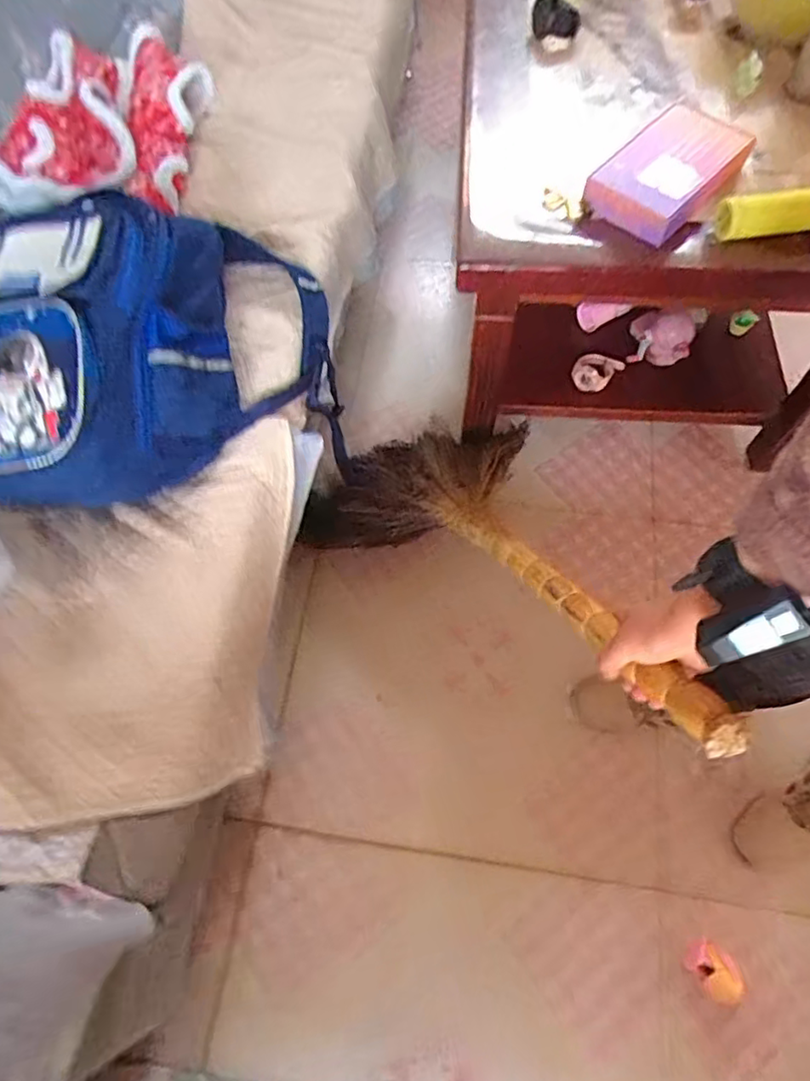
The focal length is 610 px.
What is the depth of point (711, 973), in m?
0.771
